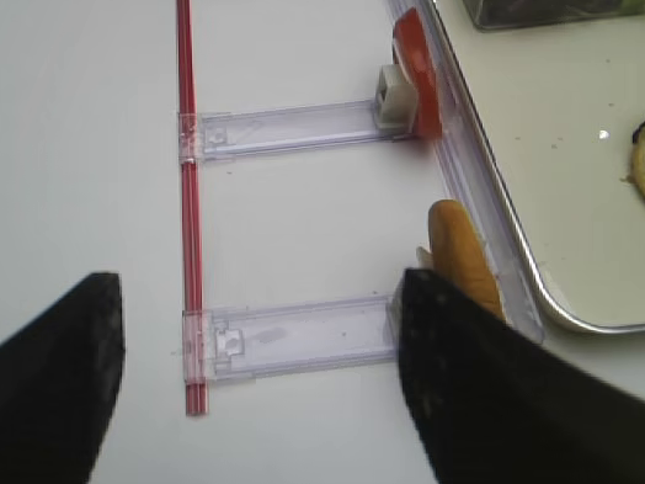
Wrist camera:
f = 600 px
Operator: Would a 20cm advance of the TCP along its approach vector fall short of the tray at <553, 94>?
Robot: Yes.
Operator: Side offset from my fingertips to the tray at <553, 94>? In cm, please. Round it. Count right as positive.
Robot: +20
